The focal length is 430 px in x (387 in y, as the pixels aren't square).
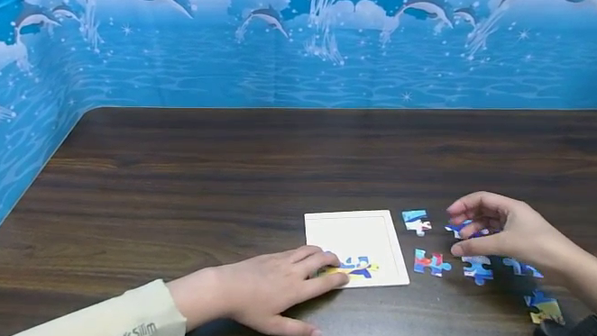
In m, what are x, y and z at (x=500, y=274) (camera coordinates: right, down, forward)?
(0.223, 0.128, 0.501)

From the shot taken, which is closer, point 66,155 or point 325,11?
point 325,11

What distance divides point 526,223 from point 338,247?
8.05 inches

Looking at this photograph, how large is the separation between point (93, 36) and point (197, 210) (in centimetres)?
36.2

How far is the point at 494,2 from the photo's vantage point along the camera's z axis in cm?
55.7

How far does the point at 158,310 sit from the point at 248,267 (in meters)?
0.103

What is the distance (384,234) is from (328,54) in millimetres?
307

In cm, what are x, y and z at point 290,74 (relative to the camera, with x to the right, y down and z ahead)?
(-1.3, -17.0, 67.2)

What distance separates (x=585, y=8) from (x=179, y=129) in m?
0.633

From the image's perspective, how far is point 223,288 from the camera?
1.346 ft

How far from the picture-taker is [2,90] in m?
0.563

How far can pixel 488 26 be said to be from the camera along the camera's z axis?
58.8 centimetres

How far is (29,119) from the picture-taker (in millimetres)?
613

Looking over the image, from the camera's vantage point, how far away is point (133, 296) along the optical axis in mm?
382

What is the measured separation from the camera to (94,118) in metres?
0.776

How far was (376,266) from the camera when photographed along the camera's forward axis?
509 millimetres

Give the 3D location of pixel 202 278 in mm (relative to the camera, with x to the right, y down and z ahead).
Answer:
(-91, 114, 414)

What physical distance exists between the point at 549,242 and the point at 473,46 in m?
0.346

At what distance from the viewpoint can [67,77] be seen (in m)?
0.676
